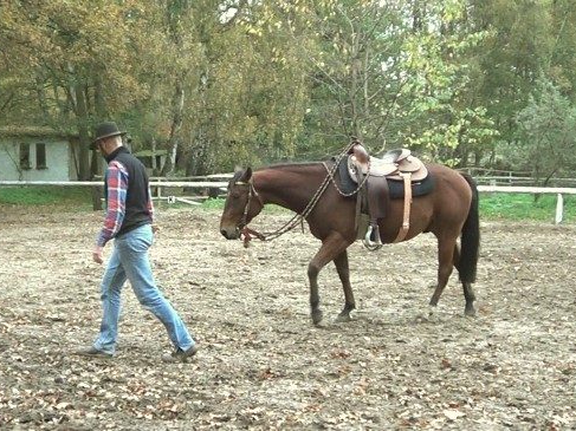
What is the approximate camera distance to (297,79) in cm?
2673

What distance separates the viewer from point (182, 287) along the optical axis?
9466 millimetres

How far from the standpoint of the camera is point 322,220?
747 cm

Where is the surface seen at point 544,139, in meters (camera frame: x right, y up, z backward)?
(7.93, 2.34, -23.36)

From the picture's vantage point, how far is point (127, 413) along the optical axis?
15.4 feet

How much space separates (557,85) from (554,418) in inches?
1077

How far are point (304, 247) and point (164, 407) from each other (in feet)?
29.3

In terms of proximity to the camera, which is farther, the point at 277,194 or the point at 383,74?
the point at 383,74

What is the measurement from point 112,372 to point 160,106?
2034 cm

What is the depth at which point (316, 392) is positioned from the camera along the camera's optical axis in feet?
17.0

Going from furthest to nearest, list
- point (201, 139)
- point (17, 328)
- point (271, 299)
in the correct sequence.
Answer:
point (201, 139) > point (271, 299) > point (17, 328)

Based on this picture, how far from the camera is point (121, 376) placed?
548 centimetres

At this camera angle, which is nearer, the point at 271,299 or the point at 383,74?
the point at 271,299

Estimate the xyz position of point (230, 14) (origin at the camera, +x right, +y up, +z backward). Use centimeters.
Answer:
(-224, 775, -2895)

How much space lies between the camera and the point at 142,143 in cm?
3091

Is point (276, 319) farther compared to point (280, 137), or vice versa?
point (280, 137)

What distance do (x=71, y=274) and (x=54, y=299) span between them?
6.63 ft

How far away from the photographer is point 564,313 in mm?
8041

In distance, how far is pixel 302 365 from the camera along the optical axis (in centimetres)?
594

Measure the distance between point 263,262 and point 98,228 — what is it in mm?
6887

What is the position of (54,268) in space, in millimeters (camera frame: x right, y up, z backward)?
(-3417, -781, -10973)

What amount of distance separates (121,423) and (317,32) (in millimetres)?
13782

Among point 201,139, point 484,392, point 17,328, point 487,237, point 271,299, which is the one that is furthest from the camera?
point 201,139
